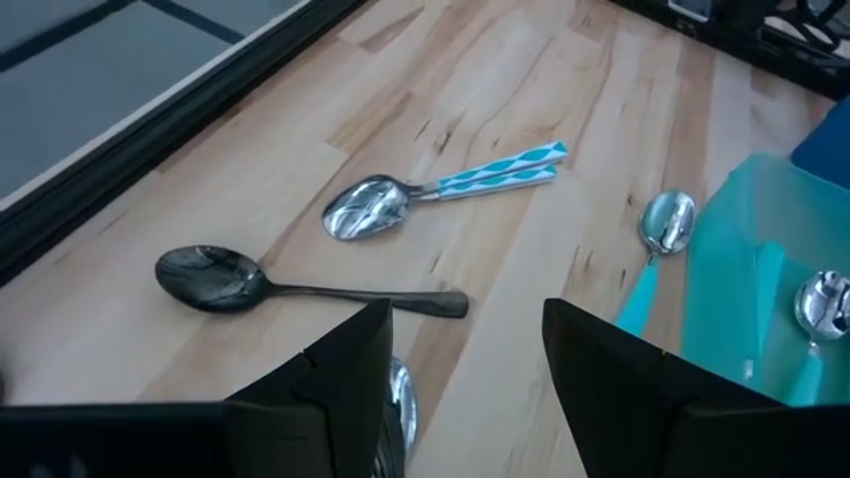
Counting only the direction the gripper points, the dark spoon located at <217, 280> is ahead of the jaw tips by 106 mm.
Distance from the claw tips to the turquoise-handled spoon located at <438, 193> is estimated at 201 mm.
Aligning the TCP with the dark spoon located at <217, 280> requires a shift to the left.
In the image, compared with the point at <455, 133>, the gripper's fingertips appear lower.
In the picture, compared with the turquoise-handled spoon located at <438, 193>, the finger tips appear lower.
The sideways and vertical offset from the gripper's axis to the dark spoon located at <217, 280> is 121 mm to the left and 39 mm down.
